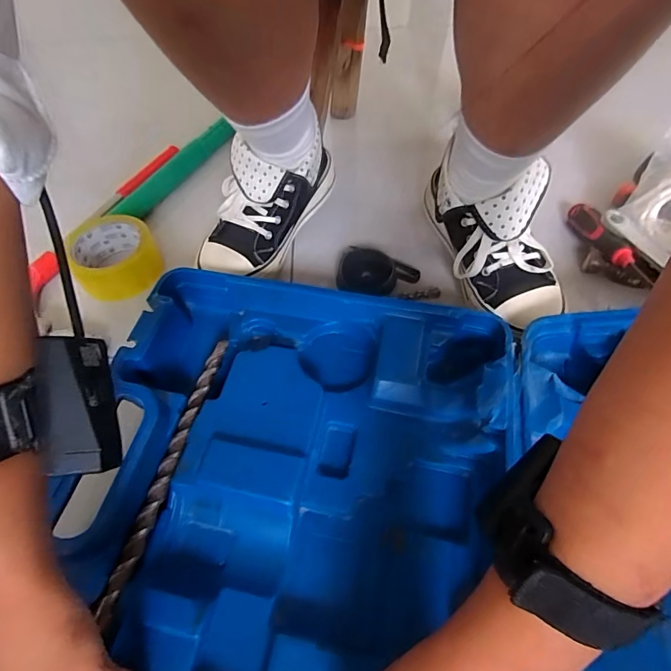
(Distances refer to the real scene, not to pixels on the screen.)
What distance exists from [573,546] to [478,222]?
319 millimetres

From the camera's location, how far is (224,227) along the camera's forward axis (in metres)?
0.492

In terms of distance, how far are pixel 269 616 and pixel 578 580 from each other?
227 millimetres

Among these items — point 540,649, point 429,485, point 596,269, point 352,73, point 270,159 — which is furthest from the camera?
point 352,73

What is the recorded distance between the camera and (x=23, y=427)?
0.194m

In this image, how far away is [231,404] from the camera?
1.222 feet

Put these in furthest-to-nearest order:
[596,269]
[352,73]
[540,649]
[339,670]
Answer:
[352,73] > [596,269] > [339,670] > [540,649]

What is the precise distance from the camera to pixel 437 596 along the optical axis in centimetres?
29.4

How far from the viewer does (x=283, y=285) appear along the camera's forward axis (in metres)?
0.432

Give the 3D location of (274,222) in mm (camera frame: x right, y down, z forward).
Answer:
(-69, -125, 472)

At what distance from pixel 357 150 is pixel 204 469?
0.621 metres

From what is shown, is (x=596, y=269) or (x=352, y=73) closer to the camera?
(x=596, y=269)

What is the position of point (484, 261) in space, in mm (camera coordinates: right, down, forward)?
(149, -72, 424)

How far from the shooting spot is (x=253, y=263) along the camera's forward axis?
0.476 meters

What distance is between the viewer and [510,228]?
406mm

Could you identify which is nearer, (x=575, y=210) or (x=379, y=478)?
(x=379, y=478)

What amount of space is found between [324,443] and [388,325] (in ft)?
0.430

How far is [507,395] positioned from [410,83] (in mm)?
586

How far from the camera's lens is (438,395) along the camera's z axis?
377 millimetres

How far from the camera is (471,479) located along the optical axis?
1.147ft

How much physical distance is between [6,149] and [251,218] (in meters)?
0.306

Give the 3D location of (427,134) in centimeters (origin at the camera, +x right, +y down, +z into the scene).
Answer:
(15.5, -33.8, 73.5)

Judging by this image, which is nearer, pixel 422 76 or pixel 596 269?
pixel 596 269
